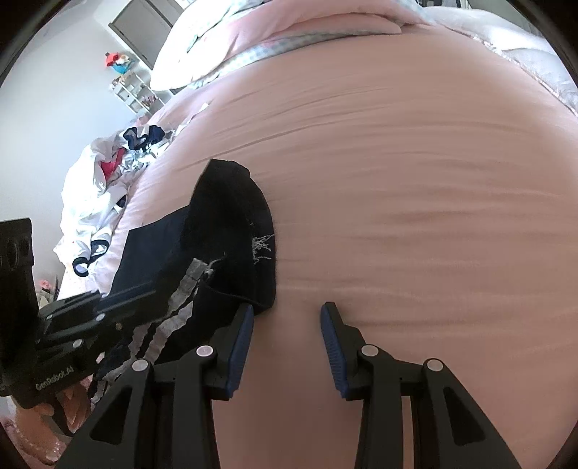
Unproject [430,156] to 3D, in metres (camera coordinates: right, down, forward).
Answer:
(0.119, -0.079, 0.147)

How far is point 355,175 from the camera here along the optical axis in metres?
0.172

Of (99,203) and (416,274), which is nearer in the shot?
(416,274)

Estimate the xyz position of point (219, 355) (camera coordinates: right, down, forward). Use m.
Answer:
(-0.027, 0.041, 0.078)

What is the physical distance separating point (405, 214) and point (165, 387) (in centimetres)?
16.7

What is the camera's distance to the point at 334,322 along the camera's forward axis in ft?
0.333

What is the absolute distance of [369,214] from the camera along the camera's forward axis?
0.498 ft

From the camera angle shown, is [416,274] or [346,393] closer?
[346,393]

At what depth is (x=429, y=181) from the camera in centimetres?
13.9

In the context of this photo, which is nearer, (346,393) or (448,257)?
(346,393)

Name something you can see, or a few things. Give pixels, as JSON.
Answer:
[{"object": "trousers", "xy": [231, 224]}]

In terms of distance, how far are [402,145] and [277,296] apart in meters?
0.166

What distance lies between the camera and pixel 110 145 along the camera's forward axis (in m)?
0.409

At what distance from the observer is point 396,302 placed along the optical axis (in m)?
0.120

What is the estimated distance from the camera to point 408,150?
6.24 inches

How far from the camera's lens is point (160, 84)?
0.546 m

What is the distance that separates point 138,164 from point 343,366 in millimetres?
639

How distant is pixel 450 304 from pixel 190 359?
13.5 cm
